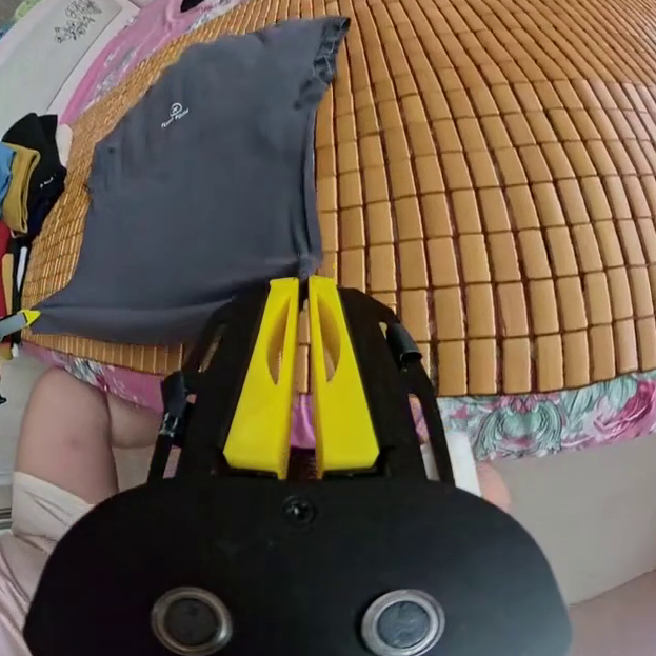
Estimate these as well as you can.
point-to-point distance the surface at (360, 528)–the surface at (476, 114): 0.329 meters
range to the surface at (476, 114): 0.220 meters
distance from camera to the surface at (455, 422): 0.221 meters
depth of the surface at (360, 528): 0.048 meters
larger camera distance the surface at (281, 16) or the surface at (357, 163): the surface at (281, 16)
